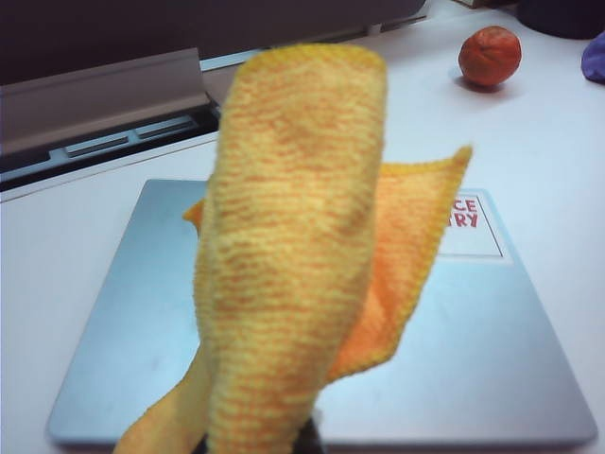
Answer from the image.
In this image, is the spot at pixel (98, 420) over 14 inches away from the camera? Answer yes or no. no
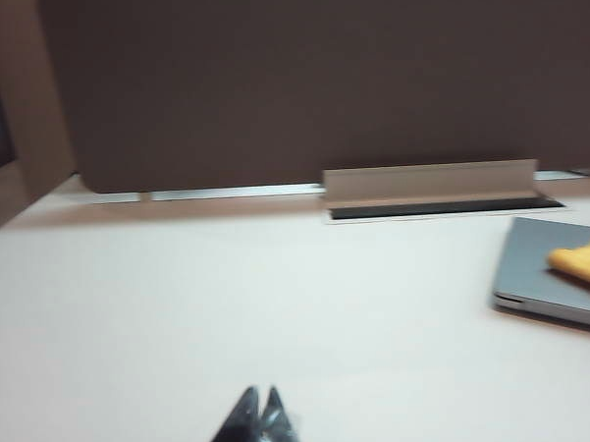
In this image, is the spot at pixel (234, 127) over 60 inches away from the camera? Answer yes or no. no
